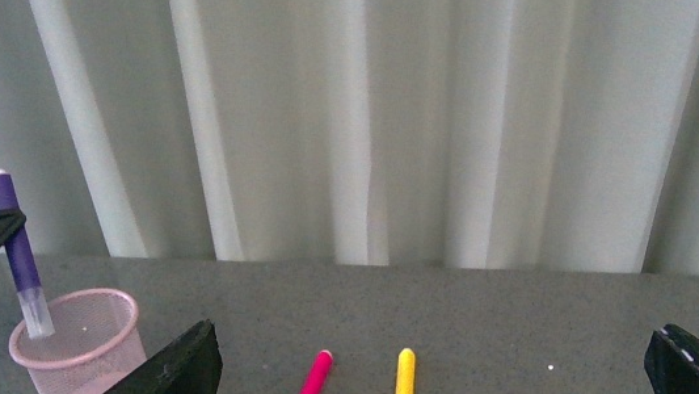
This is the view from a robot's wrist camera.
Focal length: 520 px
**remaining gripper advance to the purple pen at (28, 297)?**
19.5cm.

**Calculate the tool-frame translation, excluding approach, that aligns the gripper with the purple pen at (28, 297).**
Left: 24.3cm, down: 14.5cm.

